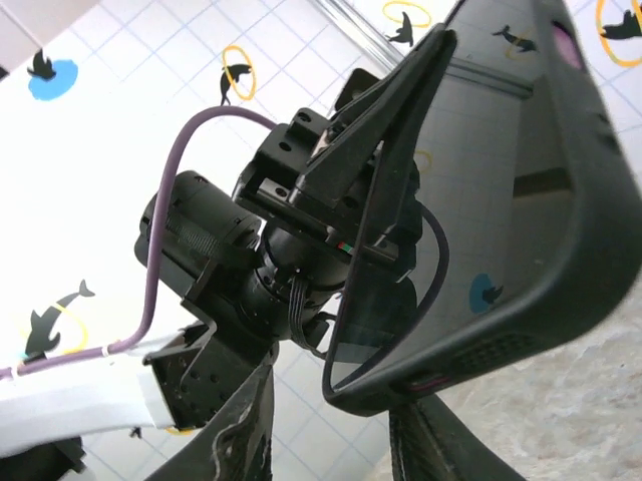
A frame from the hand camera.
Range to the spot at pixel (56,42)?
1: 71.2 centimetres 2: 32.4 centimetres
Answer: 1
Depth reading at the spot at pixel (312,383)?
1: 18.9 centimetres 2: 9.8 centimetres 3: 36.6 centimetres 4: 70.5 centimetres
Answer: 4
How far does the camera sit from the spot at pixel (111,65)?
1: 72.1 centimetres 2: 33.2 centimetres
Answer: 1
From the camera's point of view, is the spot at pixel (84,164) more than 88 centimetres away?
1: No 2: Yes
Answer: 1
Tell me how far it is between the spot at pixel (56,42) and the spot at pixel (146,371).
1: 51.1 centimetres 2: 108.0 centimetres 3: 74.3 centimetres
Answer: 3
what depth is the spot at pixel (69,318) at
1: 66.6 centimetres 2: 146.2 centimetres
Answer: 1
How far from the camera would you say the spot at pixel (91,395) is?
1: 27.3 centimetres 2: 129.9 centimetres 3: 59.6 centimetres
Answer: 1
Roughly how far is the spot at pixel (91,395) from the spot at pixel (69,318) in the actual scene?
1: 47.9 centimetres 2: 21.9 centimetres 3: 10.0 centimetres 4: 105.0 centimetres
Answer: 1
